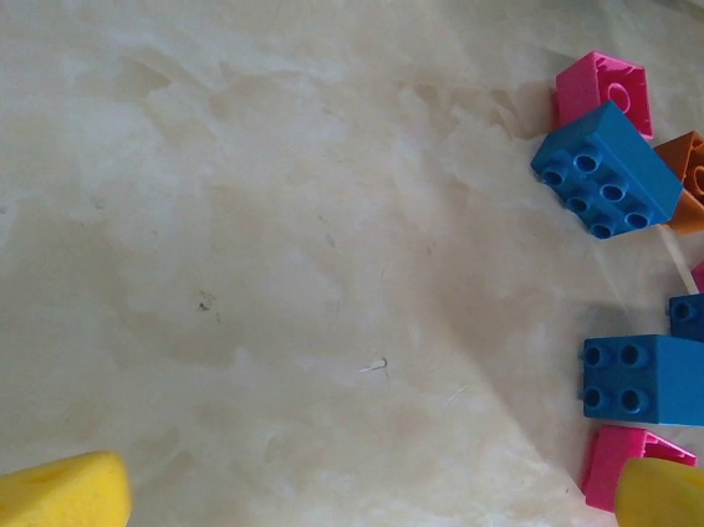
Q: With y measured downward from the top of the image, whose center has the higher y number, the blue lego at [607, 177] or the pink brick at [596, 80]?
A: the blue lego
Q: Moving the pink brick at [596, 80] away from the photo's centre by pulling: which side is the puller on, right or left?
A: right
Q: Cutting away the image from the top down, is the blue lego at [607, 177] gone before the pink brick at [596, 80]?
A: no
